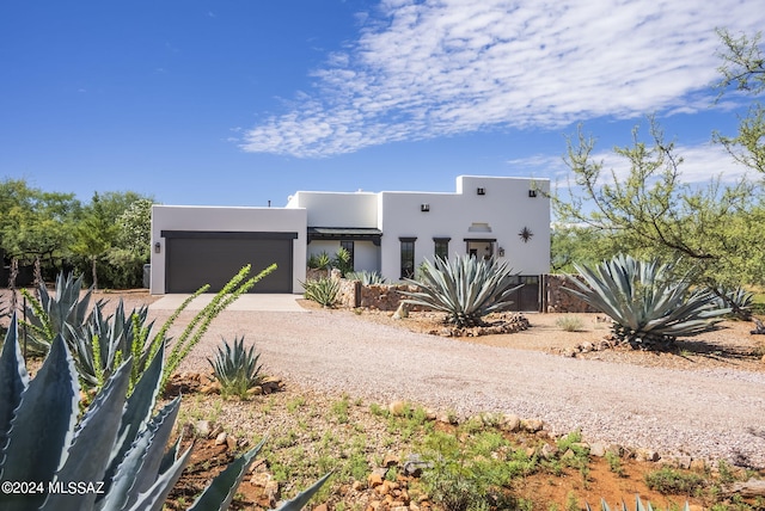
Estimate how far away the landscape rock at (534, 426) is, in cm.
502.7
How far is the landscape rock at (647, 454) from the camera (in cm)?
444.9
